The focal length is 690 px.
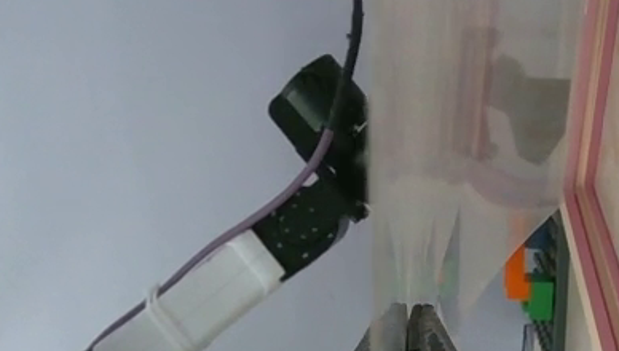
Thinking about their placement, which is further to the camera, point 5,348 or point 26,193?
point 5,348

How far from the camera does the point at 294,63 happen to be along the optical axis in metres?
0.74

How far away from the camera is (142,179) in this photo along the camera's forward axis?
0.83 m

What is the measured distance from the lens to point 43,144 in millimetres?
836

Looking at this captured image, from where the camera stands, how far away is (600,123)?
425 mm

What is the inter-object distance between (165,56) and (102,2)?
0.258 ft

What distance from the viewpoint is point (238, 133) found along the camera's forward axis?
31.07 inches

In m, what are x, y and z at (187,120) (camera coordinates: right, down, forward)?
(-0.129, -0.059, 0.794)

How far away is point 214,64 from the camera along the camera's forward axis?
0.76m

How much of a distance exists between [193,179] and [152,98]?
100 mm

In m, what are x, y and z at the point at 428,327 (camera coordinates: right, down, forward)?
(0.022, 0.028, 0.123)

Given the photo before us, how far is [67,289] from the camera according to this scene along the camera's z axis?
2.982 feet

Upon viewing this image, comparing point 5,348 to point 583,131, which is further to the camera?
point 5,348

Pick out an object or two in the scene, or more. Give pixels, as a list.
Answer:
- thin clear sheet [452, 75]

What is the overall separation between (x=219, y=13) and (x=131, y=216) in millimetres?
267

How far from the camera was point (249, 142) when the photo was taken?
0.79 metres

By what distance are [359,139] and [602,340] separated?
24.9cm
